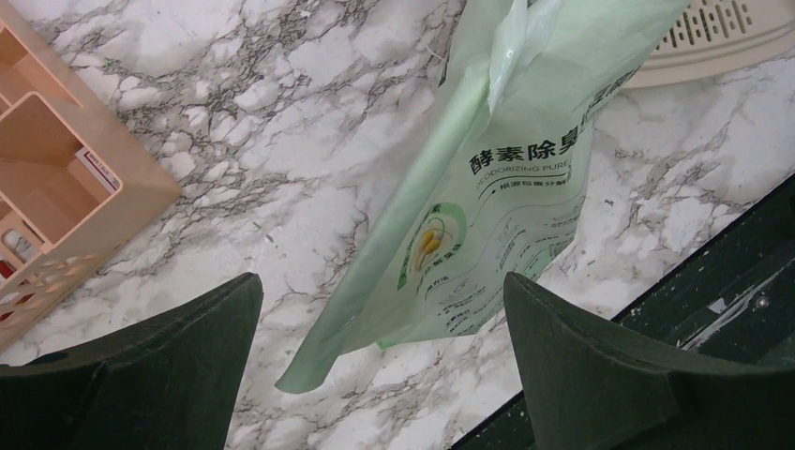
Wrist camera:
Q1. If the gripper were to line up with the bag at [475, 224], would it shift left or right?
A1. Right, as far as I can tell.

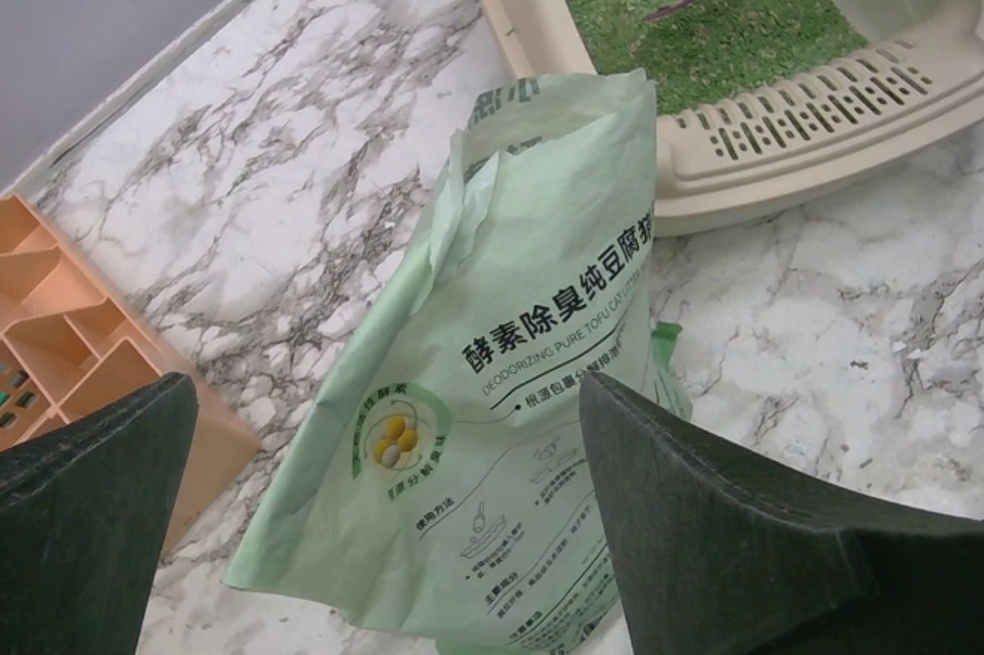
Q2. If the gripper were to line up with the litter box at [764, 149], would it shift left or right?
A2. Right, as far as I can tell.

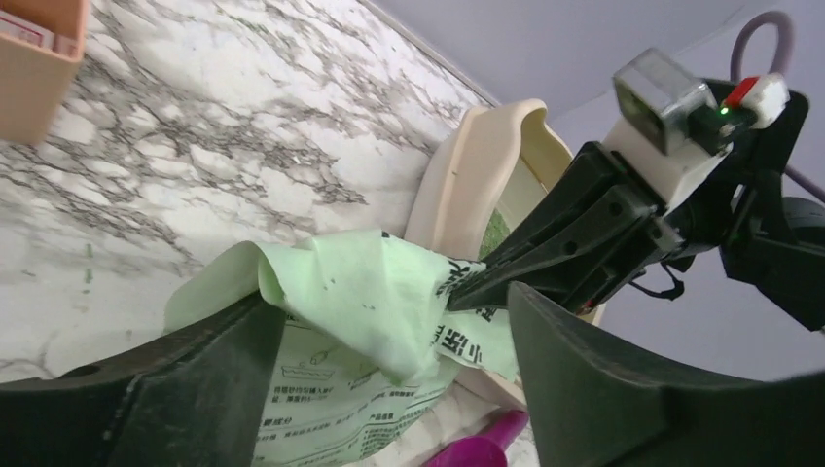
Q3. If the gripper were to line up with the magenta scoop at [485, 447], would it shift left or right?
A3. Right, as far as I can tell.

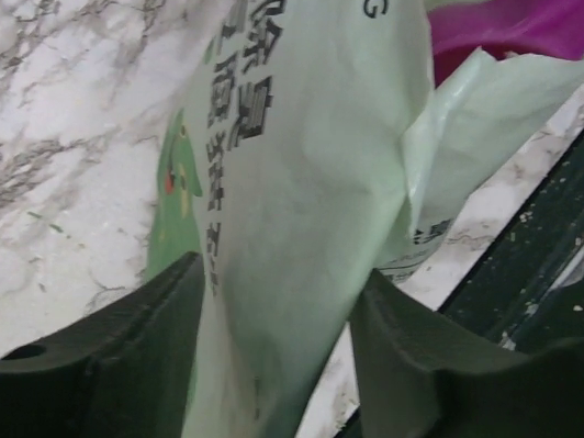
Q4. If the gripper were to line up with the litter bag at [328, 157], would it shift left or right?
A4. Right, as far as I can tell.

